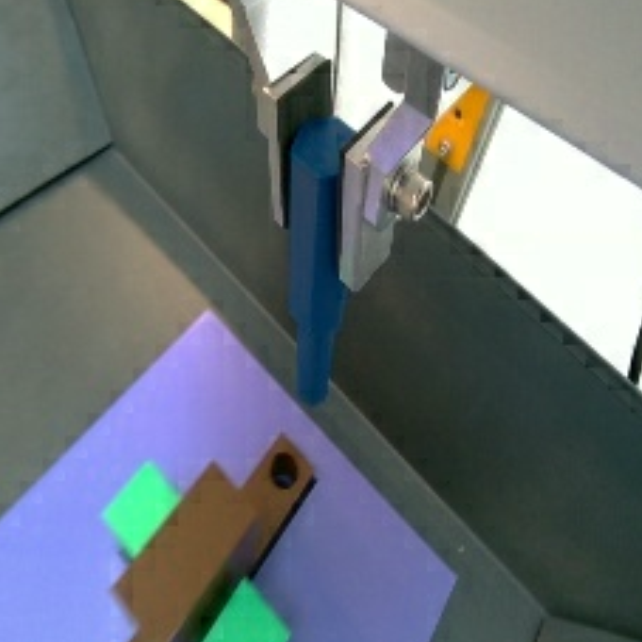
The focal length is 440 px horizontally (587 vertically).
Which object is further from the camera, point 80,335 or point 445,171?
point 80,335

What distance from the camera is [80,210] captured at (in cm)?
43.8

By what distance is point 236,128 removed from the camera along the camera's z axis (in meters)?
0.367

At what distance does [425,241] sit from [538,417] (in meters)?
0.116

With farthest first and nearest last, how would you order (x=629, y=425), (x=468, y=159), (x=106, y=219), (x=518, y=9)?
(x=106, y=219) > (x=468, y=159) > (x=629, y=425) > (x=518, y=9)

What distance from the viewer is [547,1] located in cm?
5.9

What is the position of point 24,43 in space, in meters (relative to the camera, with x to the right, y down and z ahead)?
(-0.297, -0.209, 0.428)

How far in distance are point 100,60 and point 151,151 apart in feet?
0.302

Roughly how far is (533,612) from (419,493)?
0.338ft

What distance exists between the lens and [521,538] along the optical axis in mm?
333

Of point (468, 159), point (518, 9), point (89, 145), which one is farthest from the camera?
point (89, 145)

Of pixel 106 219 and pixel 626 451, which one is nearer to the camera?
pixel 626 451

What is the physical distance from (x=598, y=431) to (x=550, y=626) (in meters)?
0.125

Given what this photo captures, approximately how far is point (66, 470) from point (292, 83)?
247 millimetres

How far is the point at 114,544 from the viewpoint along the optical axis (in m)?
0.261

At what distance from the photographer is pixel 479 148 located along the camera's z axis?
32.4 cm

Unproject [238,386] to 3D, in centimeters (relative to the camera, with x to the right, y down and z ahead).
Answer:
(-6.0, 3.6, 32.1)

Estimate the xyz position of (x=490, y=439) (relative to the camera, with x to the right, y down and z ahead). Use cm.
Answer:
(12.3, 6.5, 32.4)

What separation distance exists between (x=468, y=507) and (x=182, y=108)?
1.173ft

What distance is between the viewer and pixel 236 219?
0.403 metres

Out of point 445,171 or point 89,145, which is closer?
point 445,171

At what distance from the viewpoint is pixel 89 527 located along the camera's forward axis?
0.263 meters

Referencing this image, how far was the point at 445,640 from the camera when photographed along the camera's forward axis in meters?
0.318
